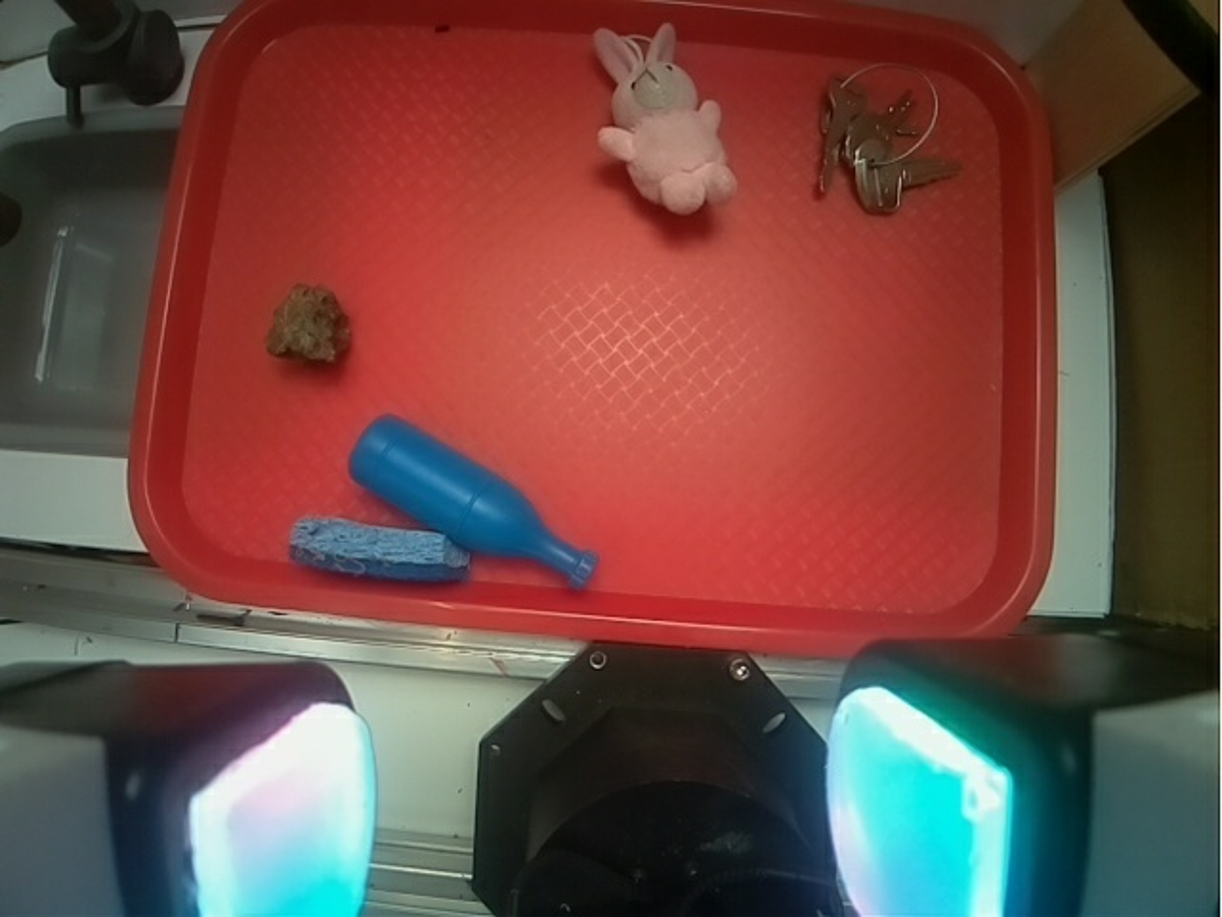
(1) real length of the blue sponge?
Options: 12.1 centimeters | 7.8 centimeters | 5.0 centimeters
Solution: 7.8 centimeters
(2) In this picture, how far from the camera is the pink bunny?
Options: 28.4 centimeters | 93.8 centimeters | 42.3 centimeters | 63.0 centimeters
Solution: 28.4 centimeters
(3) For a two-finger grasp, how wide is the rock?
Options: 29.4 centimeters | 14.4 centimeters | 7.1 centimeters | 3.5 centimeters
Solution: 3.5 centimeters
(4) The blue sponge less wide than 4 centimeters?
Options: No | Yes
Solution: Yes
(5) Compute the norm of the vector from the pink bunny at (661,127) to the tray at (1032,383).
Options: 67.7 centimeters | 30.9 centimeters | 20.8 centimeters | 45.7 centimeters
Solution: 20.8 centimeters
